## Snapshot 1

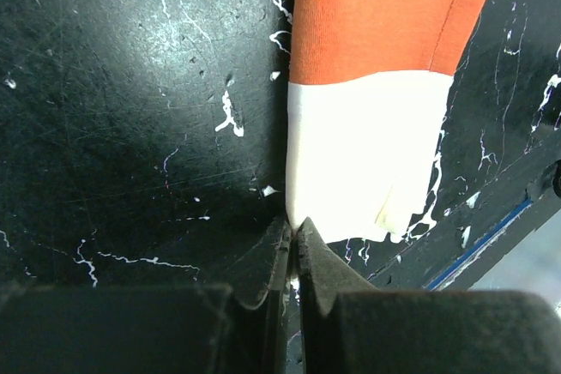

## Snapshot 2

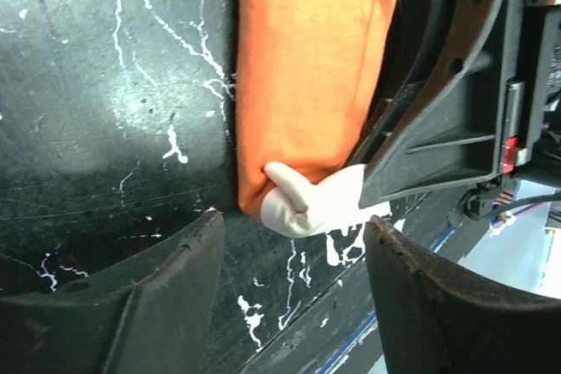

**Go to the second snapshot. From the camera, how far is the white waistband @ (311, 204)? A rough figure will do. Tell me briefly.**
It's roughly 6 inches from the lens.

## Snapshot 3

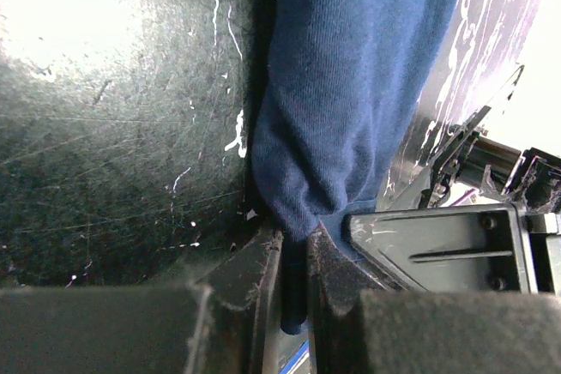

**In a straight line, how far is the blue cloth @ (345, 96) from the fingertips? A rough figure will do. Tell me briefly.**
2 inches from the fingertips.

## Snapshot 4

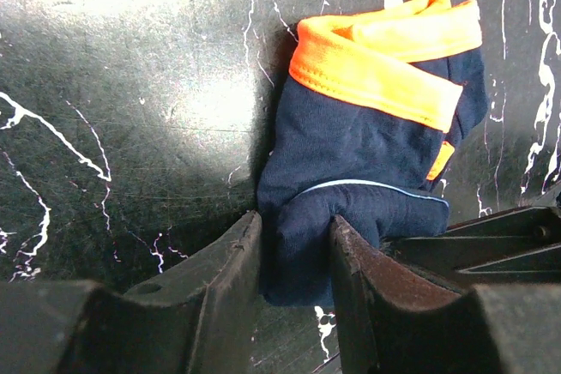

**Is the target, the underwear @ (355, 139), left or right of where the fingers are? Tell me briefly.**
My answer: right.

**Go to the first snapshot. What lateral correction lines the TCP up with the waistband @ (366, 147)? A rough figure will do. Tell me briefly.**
Estimate: 1 inch right.

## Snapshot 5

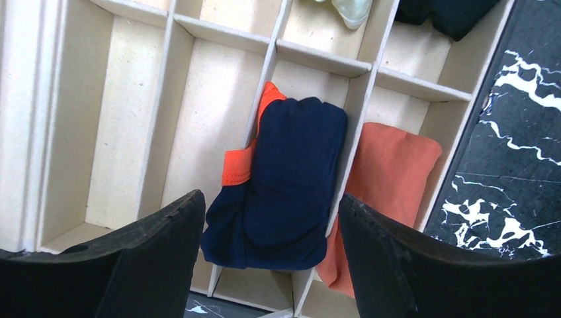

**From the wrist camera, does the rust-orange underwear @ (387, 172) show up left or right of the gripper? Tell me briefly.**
The answer is right.

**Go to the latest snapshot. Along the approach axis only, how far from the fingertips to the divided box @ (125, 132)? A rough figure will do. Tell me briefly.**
The divided box @ (125, 132): 3 inches.

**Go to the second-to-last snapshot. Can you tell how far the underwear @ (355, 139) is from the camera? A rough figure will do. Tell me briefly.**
Depth: 6 inches.

